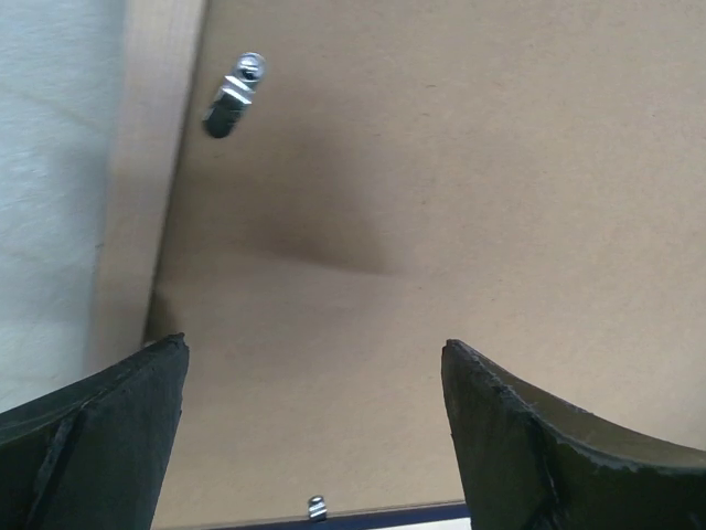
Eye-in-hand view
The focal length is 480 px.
| the small metal clip at (237, 91) lateral offset from the gripper axis (centimetres; count right as positive) | -2.0 |
| the brown backing board at (500, 177) lateral side vs the fingertips | right |
| remaining TCP advance to the small metal clip at (237, 91) (centimetres) | 4.2 |
| the brown backing board at (500, 177) depth along approach from the fingertips (centimetres) | 5.9 |
